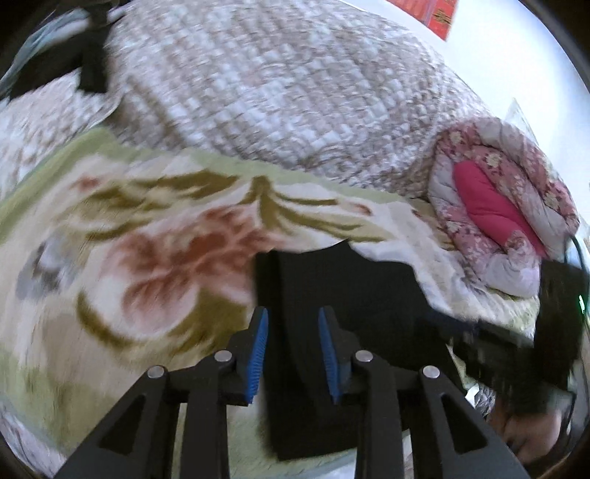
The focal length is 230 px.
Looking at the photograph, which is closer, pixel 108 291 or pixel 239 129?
pixel 108 291

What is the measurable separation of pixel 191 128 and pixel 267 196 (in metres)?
0.23

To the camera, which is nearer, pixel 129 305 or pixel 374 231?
pixel 129 305

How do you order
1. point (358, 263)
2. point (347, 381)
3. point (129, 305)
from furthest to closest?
point (358, 263)
point (129, 305)
point (347, 381)

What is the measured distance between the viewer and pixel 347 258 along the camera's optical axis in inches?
10.62

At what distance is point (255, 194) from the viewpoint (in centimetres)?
35.0

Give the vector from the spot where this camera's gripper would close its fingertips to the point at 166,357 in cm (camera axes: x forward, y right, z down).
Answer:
(1.4, -9.7, 4.7)

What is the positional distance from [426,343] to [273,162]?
0.44 metres

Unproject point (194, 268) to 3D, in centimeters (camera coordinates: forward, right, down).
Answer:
(21.7, -9.9, 1.5)

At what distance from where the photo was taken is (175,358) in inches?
5.78

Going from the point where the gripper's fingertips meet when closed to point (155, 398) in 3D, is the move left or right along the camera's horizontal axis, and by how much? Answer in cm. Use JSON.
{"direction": "left", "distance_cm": 4.3}

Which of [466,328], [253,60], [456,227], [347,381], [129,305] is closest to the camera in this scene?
[347,381]

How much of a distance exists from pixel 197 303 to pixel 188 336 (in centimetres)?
3.4

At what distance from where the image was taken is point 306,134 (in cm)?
43.9

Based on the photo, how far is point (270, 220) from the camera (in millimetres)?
327

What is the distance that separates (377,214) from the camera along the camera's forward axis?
0.44 m

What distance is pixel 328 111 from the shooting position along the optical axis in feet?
1.38

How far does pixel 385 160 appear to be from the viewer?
0.51 m

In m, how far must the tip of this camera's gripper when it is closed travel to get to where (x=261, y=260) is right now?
0.12

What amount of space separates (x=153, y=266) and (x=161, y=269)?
0.46 inches

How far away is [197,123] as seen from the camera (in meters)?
0.38

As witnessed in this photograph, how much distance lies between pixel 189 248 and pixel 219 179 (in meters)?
0.17

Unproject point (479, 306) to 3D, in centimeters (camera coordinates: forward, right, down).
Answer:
(29.0, 33.2, 9.4)

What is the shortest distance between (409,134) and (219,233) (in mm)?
538

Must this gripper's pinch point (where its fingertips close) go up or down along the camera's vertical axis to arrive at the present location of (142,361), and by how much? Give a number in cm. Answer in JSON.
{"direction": "down", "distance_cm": 5.0}

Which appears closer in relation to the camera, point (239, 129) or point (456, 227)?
point (239, 129)

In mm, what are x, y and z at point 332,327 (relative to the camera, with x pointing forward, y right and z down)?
(99, 19, 34)
